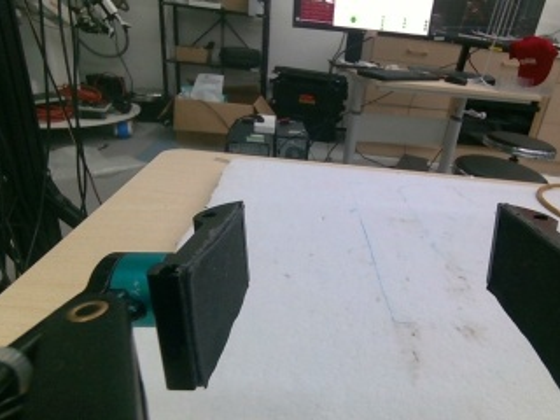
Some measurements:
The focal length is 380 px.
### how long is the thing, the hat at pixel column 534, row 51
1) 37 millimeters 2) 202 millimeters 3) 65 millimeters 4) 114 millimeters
2

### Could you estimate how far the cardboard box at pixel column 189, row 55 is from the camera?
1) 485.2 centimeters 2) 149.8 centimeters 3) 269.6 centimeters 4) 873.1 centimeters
3

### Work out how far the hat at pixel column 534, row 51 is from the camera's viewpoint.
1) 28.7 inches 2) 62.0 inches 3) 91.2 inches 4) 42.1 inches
2

